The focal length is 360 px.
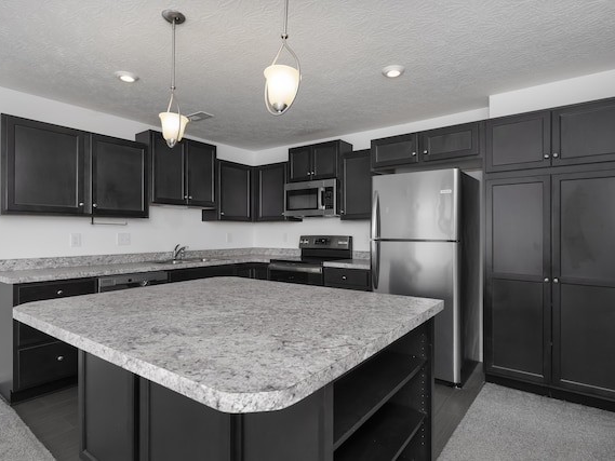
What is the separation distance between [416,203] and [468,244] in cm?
58

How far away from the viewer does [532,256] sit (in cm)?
272

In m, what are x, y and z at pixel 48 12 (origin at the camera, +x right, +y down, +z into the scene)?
(-1.39, -1.17, 1.94)

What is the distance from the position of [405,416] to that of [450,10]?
2081 millimetres

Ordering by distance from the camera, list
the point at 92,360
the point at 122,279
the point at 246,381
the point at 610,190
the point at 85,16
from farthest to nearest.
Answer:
the point at 122,279, the point at 610,190, the point at 85,16, the point at 92,360, the point at 246,381

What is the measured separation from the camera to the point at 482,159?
301 centimetres

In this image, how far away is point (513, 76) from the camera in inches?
106

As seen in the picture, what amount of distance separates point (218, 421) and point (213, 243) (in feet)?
12.6

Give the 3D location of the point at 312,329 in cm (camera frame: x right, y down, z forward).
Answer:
(2, 32, 117)

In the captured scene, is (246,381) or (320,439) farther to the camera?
(320,439)

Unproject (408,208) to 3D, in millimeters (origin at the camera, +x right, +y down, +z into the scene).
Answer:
(869, -188, 3072)

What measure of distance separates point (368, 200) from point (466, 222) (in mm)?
1130

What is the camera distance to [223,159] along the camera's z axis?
16.0 feet

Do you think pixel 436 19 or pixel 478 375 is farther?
pixel 478 375

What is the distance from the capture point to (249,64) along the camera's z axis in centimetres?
254

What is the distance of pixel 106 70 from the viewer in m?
2.63

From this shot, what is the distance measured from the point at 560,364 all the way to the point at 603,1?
7.57 ft

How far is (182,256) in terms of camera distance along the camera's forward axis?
426 centimetres

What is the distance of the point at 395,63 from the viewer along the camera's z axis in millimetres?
2511

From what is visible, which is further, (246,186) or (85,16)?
(246,186)

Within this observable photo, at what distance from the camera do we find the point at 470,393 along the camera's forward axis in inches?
109

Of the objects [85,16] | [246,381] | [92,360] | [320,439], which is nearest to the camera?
[246,381]

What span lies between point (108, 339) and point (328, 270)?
113 inches
